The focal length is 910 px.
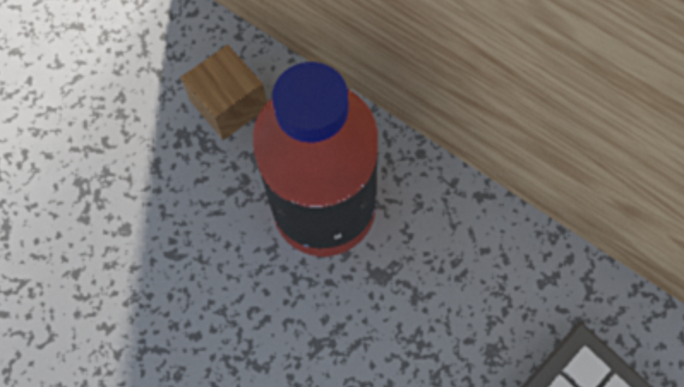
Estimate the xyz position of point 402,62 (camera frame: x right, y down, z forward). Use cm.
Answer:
(2.9, -6.4, 44.0)

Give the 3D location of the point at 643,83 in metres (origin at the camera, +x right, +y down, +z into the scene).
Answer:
(0.111, -0.040, 0.324)

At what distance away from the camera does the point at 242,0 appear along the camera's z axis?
0.505 metres

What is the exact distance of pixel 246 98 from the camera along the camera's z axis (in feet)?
1.570

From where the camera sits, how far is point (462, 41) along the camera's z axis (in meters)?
0.385

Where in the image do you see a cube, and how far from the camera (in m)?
(225,91), 0.477 m

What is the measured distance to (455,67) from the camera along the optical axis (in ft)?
1.341

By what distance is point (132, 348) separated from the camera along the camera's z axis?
46.5 cm

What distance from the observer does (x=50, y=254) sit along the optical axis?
1.582ft

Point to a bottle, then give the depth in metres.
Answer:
(318, 160), 0.376 metres

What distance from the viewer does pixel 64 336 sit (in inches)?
18.41

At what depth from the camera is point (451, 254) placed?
1.561 ft
